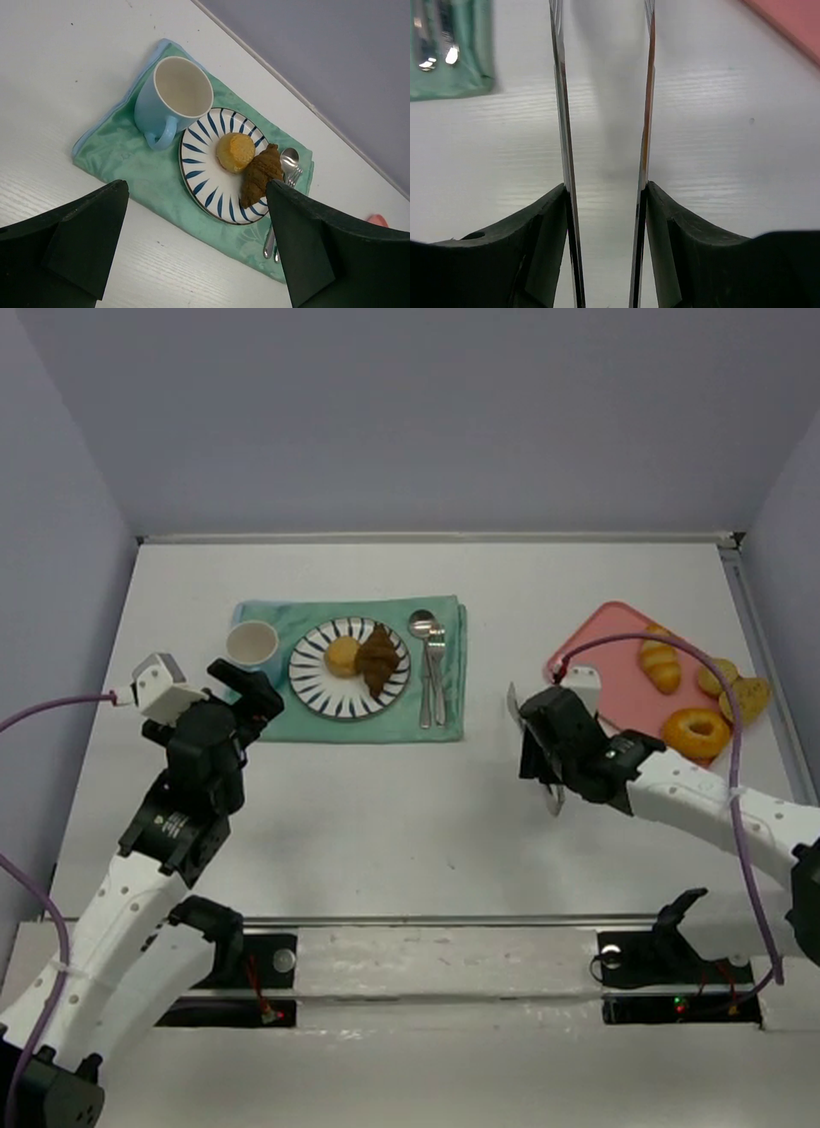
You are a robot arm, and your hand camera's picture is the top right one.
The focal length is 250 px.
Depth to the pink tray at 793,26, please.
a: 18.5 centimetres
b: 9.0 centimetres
a: 18.5 centimetres

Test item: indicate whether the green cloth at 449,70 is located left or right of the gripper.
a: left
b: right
a: left

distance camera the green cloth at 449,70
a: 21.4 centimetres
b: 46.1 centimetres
a: 21.4 centimetres

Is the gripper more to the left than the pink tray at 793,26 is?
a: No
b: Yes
b: Yes

